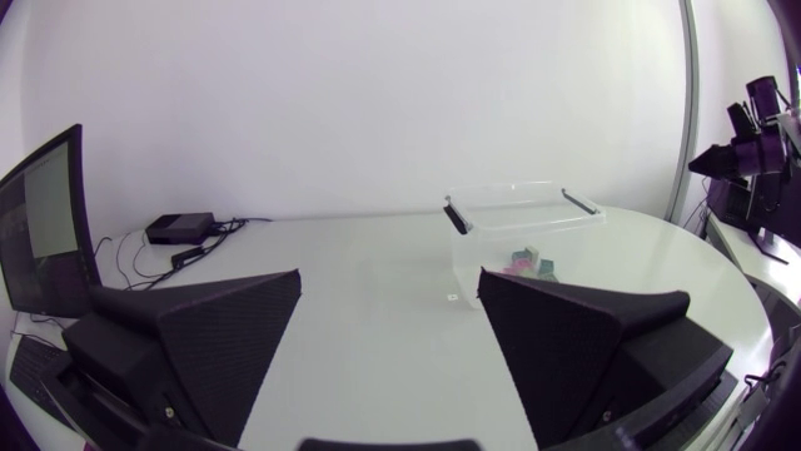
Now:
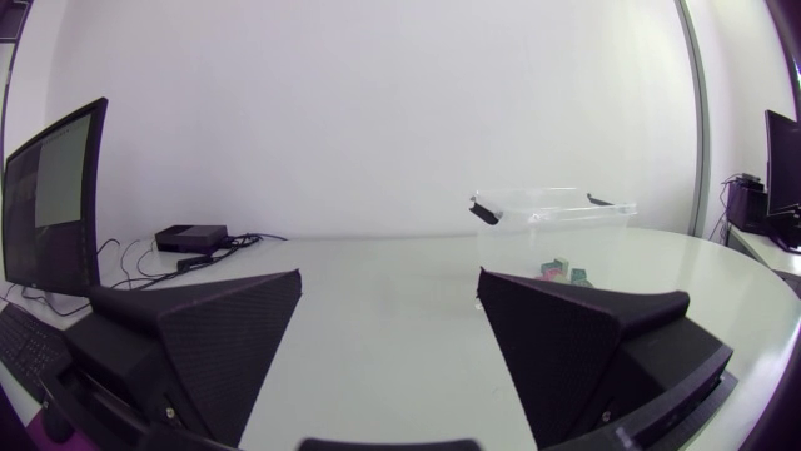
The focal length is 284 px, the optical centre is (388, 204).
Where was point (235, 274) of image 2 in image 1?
[228, 267]
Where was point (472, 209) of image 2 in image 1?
[446, 209]
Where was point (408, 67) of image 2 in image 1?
[386, 47]
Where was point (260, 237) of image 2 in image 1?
[246, 220]
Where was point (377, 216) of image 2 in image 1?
[357, 195]
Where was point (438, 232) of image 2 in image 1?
[416, 209]
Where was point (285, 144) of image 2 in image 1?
[264, 130]
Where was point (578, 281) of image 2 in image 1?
[547, 274]
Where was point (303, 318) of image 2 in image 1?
[295, 313]
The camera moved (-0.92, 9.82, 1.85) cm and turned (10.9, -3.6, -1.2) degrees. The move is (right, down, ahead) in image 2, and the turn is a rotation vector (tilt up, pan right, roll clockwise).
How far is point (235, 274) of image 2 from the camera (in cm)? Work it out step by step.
Same point in image 1: (228, 267)
Lens distortion: too large to triangulate
Depth ~ 56.9 cm
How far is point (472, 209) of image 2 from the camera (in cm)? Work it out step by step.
Same point in image 1: (446, 209)
Lens distortion: small
Without the rotation = (446, 209) rotated by (-10.9, 3.6, 1.2) degrees = (466, 266)
Shift in y = 266 - 209 = 57 px
Pixels from centre = 266 - 204 = 62 px
Depth = (focal length * move down - pixels from centre * move ahead) / shift = (284 * 9.82 - 62 * 1.85) / 57 = (2788.88 - 114.7) / 57 = 2674.18 / 57 = 46.9 cm
